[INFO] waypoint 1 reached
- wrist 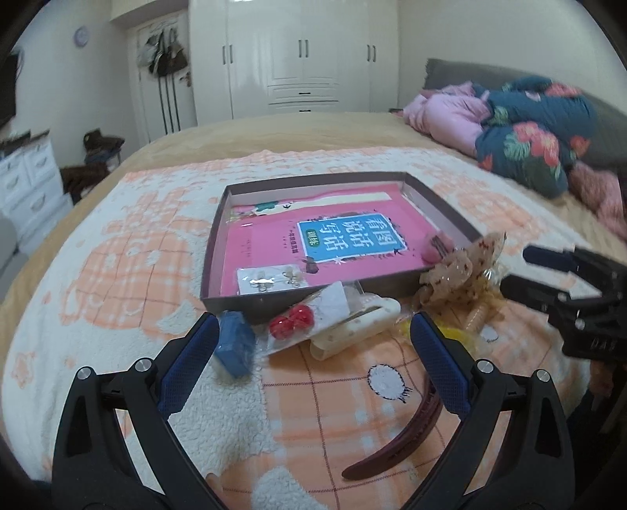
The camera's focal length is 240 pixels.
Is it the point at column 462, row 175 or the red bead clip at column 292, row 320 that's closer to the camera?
red bead clip at column 292, row 320
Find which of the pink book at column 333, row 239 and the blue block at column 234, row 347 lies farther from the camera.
pink book
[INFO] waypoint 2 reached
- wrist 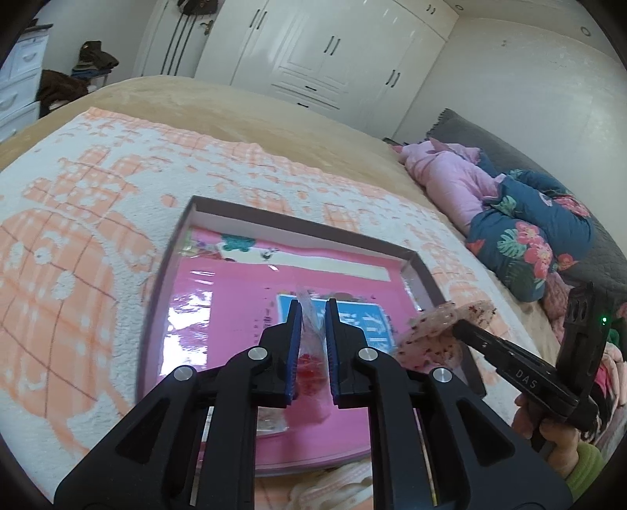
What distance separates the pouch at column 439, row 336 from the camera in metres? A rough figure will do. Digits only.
0.19
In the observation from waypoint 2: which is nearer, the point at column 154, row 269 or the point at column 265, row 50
point at column 154, row 269
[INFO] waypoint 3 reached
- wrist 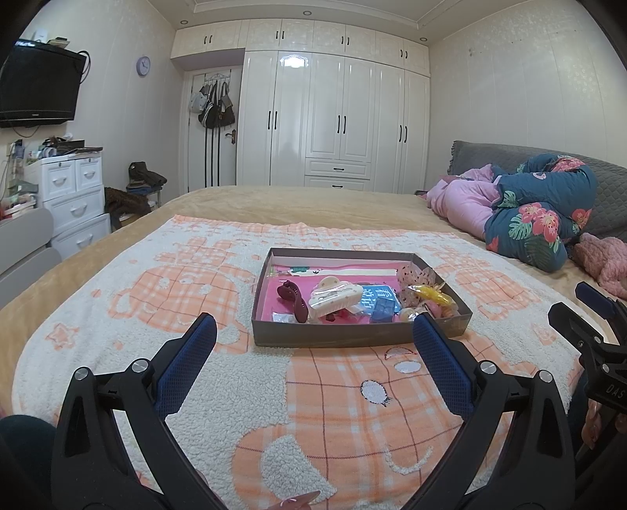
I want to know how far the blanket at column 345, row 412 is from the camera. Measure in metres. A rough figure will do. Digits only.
0.18
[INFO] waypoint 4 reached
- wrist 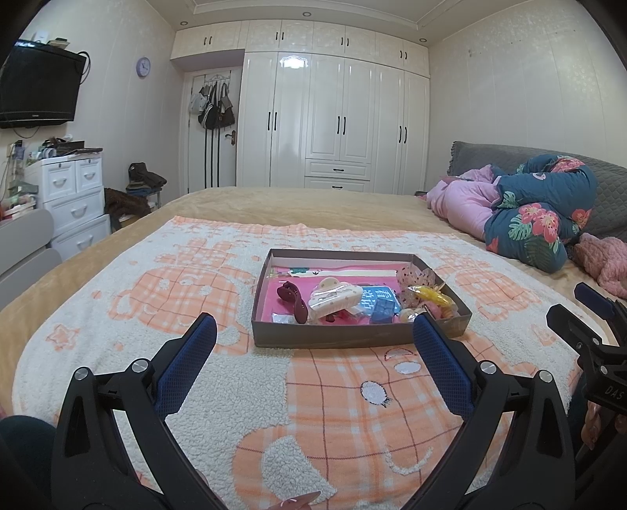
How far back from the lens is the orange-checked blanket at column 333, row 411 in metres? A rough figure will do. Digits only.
0.19
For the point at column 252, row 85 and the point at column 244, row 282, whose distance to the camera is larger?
point at column 252, row 85
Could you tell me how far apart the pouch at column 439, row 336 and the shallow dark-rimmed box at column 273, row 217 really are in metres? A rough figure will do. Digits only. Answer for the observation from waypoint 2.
0.21
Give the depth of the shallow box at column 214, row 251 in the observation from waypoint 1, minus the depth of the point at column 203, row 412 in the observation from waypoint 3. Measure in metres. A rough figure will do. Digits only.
0.07
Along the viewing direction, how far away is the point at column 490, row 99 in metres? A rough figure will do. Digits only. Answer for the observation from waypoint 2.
1.42
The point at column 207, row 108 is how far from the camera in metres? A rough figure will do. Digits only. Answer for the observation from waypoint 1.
2.08
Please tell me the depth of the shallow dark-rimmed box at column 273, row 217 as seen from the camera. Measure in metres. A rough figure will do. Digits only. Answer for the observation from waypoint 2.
0.25
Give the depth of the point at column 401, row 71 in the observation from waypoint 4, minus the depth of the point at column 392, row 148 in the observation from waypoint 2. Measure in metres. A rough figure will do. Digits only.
0.69
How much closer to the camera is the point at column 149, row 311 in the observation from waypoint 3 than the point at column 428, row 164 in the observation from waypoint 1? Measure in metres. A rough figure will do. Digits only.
0.26
